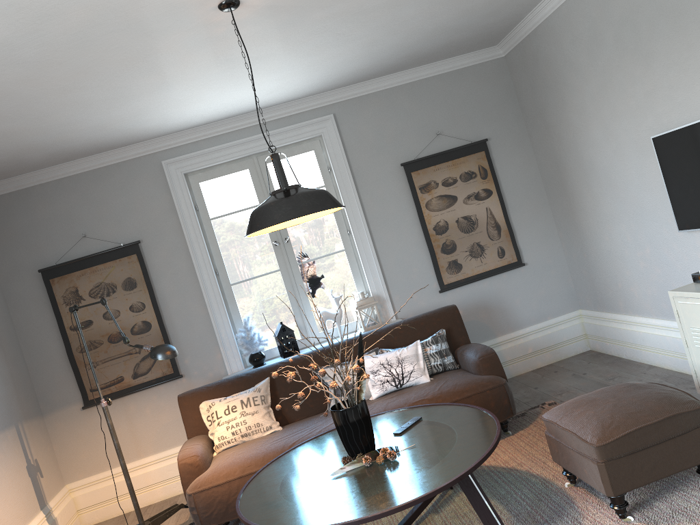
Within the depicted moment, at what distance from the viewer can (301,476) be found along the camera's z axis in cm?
291

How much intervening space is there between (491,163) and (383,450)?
3112mm

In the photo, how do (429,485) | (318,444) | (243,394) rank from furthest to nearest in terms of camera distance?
(243,394) → (318,444) → (429,485)

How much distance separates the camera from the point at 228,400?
4148 millimetres

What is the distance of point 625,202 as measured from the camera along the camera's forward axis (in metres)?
4.21

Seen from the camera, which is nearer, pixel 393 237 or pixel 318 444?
pixel 318 444

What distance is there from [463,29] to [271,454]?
3211 mm

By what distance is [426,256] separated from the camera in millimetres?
5123

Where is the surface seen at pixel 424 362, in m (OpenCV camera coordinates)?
(0.51, 0.72, 4.19)

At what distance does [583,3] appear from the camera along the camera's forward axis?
3993 mm

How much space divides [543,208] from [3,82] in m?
4.11

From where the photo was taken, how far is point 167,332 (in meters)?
4.83

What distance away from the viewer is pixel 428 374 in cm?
414

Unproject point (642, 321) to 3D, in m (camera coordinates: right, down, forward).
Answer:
(2.13, 0.46, 4.40)

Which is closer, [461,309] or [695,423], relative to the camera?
[695,423]

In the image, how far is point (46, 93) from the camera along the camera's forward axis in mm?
3254

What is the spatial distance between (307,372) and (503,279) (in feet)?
6.37

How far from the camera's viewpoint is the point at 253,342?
4808mm

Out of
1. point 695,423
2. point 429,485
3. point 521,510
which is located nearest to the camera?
point 429,485

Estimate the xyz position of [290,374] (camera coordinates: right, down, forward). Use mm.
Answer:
(-274, 537, 2813)

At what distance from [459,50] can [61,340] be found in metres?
3.92

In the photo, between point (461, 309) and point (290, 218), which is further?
point (461, 309)

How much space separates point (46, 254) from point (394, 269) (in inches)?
109
